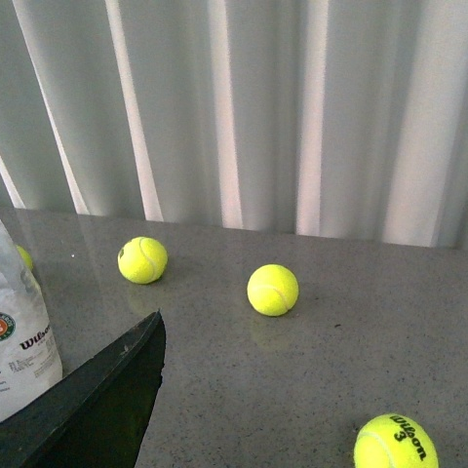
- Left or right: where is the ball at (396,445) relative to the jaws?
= right
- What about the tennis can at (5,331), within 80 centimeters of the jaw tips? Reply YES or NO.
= YES.
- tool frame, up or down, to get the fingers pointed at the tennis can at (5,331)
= down
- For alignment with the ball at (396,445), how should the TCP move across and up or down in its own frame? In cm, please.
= right 7.4 / down 21.4
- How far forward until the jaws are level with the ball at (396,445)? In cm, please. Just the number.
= 10.1
